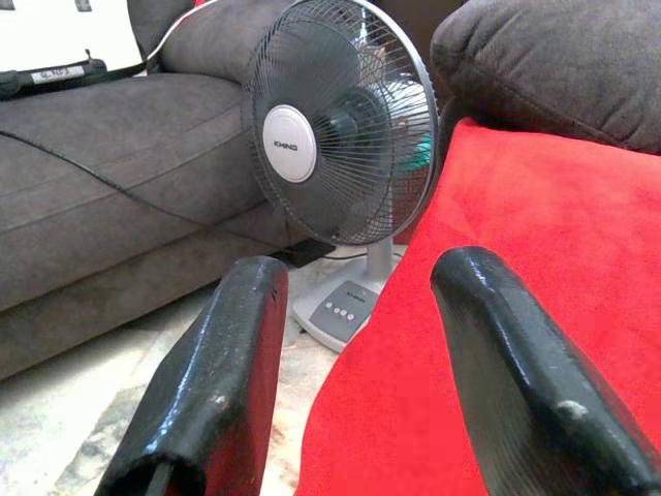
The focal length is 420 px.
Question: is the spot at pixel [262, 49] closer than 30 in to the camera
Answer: Yes

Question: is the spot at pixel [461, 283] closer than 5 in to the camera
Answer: Yes

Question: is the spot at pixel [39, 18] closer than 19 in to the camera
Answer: No

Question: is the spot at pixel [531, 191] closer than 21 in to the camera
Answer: Yes

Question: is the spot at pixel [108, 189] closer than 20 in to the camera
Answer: No

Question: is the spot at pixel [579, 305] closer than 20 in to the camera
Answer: Yes

